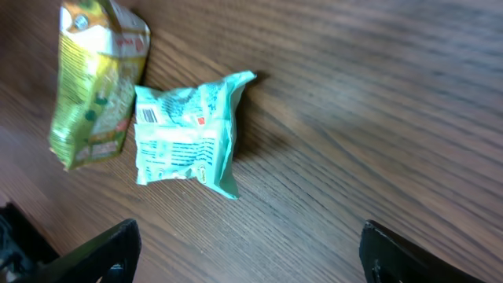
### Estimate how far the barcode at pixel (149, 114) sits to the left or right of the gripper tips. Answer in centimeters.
8.0 cm to the left to line up with the barcode at pixel (149, 114).

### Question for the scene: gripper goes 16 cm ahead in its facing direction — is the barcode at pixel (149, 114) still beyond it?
No

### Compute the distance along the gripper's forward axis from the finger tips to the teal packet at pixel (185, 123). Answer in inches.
Estimated 4.1 in.

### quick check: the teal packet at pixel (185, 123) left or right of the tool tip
Left!

